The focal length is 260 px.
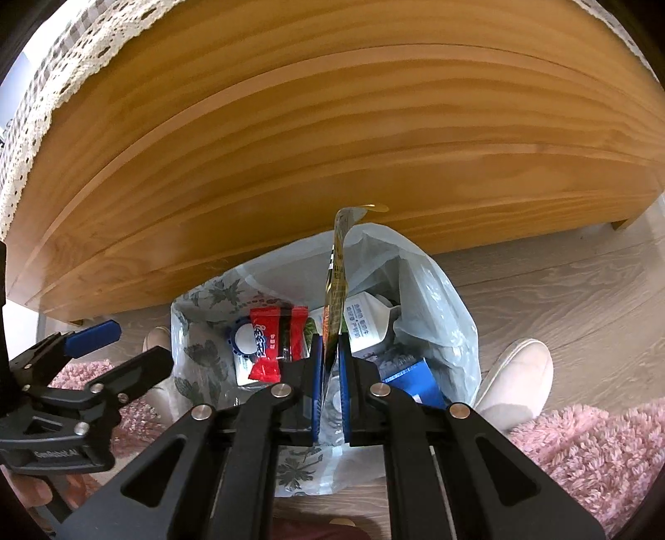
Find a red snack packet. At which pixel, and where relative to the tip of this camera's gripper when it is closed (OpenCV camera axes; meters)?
(272, 345), offset (-0.065, 0.041, 0.144)

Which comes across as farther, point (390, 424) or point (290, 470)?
point (290, 470)

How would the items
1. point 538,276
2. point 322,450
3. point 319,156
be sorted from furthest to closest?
point 538,276 > point 322,450 > point 319,156

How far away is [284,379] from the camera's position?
3.42 inches

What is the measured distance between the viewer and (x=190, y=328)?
247mm

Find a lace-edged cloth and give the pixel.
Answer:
(62,54)

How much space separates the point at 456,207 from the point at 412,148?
3.89 inches

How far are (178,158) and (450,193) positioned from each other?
8.36 inches

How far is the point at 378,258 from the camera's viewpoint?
0.229m

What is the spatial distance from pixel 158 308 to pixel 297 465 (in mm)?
469

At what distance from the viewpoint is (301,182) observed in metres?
0.173

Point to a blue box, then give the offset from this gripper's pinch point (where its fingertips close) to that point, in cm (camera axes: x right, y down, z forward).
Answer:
(416, 376), offset (6.7, 4.4, 5.6)

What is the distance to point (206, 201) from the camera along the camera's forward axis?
17.5 centimetres

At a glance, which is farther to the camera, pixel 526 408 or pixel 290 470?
pixel 526 408

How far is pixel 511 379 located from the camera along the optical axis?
0.268 meters

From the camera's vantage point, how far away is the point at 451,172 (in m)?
0.172

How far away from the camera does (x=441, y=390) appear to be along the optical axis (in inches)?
7.16

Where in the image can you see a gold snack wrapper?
(338, 283)

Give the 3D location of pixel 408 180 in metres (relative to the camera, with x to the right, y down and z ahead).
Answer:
(0.059, -0.073, 0.180)

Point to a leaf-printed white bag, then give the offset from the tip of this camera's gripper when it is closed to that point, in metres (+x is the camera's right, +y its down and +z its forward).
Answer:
(437, 287), offset (0.078, -0.028, 0.050)

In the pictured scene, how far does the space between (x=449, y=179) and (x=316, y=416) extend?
19.1 cm

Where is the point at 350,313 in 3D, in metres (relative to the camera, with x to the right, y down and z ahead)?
(0.023, 0.045, 0.302)
